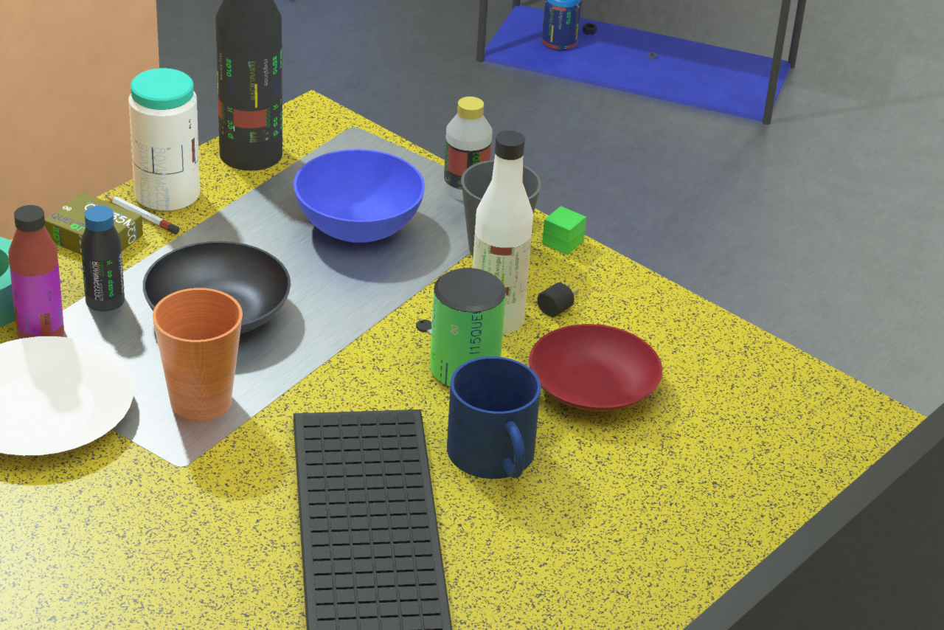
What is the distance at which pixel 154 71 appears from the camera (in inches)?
89.53

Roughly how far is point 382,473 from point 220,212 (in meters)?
0.501

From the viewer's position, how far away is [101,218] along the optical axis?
6.905 ft

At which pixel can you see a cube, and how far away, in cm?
(563, 230), 227.9 cm

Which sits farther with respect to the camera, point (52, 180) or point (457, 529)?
point (52, 180)

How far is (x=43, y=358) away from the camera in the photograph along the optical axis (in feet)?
6.815

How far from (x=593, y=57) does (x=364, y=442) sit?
88.13 inches

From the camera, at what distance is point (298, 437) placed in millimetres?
1995

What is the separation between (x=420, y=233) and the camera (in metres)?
2.312

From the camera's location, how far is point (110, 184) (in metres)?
2.814

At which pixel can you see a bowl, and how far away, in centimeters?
(224,274), 221.1 centimeters

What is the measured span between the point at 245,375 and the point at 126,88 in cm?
79.9

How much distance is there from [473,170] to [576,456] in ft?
1.332

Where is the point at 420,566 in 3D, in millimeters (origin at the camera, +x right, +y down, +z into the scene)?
(-47, 233, 1855)

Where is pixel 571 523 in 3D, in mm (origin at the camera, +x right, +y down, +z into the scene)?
(96, 201, 1937)

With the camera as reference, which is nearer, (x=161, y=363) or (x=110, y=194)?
(x=161, y=363)

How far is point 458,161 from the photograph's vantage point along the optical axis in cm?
234.0

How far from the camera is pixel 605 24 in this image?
4212mm

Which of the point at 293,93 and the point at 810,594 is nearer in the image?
the point at 810,594
